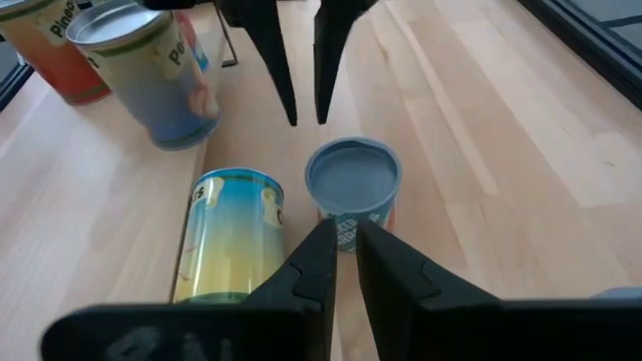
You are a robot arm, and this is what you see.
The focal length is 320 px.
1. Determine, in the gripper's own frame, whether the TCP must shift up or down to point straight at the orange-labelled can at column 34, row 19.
Up.
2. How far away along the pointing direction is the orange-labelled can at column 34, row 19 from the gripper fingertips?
20.7 cm.
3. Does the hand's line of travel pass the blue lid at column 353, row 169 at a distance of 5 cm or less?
yes
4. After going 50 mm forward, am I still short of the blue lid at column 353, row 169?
yes
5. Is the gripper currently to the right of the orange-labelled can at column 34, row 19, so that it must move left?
yes
